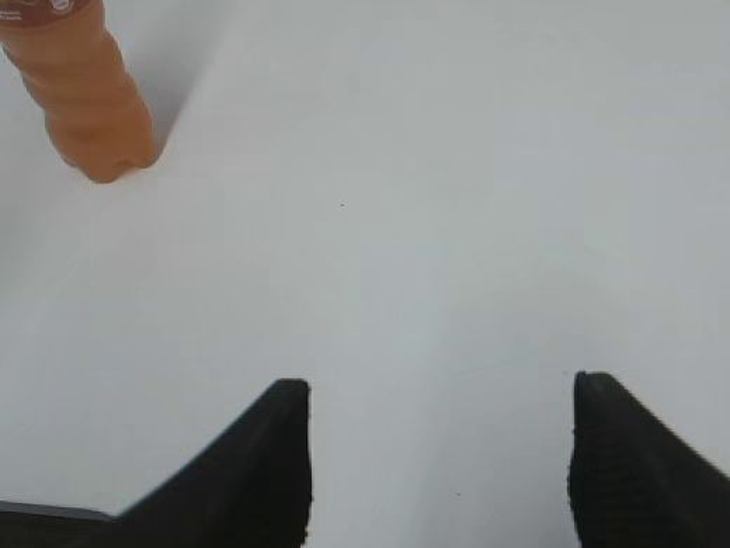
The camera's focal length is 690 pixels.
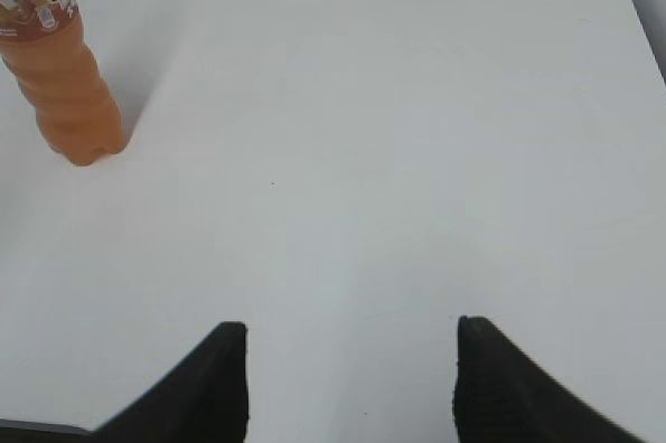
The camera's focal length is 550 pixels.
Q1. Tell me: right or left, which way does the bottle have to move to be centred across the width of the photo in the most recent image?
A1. Right.

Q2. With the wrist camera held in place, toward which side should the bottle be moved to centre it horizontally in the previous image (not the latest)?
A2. Right.

